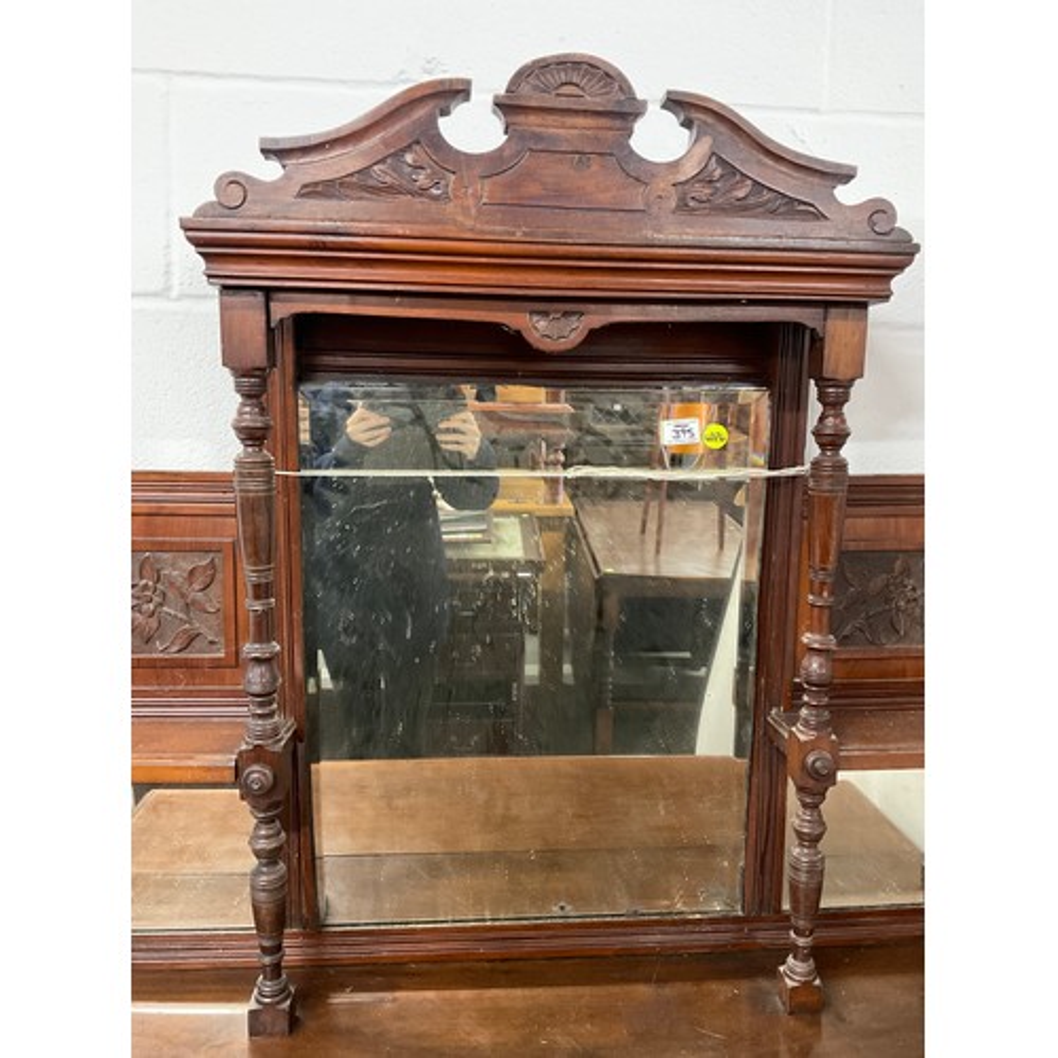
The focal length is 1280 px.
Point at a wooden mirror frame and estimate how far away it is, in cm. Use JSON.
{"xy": [546, 284], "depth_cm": 131.4}
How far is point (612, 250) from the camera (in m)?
1.307
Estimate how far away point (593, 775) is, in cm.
160.1
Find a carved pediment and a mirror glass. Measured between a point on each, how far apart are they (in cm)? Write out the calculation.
Carved pediment: pixel (551, 189), depth ≈ 131.6 cm
Mirror glass: pixel (527, 646), depth ≈ 156.7 cm
Gap in the image plane ≈ 49.4 cm
Depth gap = 156.7 - 131.6 = 25.1 cm
Distance = sqrt(gap in the image plane^2 + depth gap^2) = sqrt(49.4^2 + 25.1^2) = 55.4 cm
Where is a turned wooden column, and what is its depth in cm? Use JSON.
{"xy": [261, 663], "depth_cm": 137.6}
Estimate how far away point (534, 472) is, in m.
1.526
